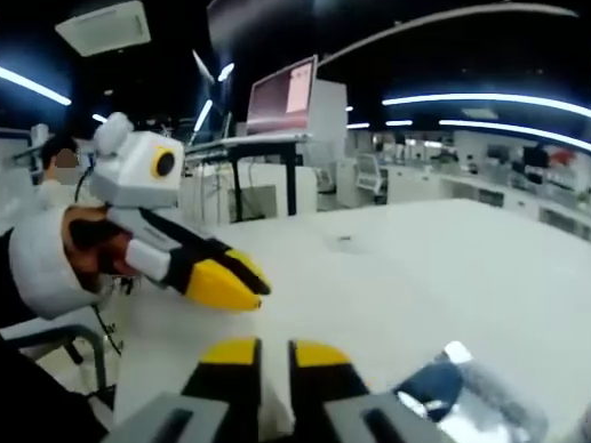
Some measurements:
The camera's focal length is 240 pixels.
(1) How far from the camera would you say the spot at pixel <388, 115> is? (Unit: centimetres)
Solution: I'd estimate 506.2 cm.
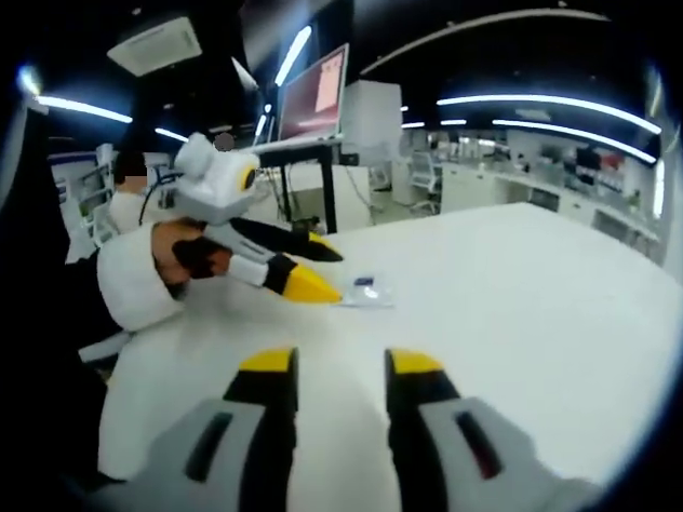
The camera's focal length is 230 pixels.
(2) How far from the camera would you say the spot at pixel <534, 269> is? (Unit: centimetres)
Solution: I'd estimate 24.9 cm.
